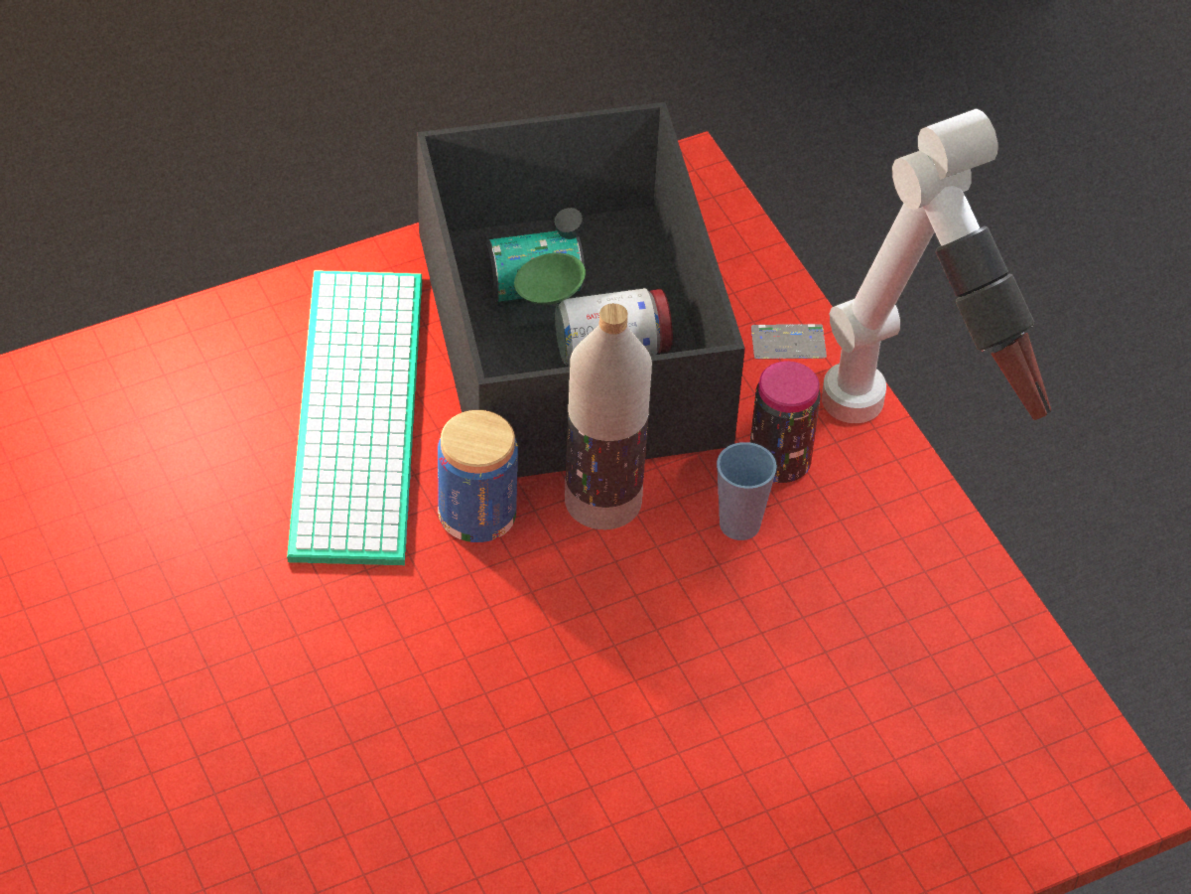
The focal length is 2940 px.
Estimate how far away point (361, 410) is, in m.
3.39
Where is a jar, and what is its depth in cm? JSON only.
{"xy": [477, 476], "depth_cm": 319.9}
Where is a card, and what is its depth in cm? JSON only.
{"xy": [788, 341], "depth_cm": 350.0}
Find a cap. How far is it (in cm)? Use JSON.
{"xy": [569, 223], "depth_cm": 347.9}
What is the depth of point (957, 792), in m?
3.10
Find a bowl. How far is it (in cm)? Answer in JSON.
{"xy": [550, 278], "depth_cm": 345.9}
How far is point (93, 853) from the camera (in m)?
3.02
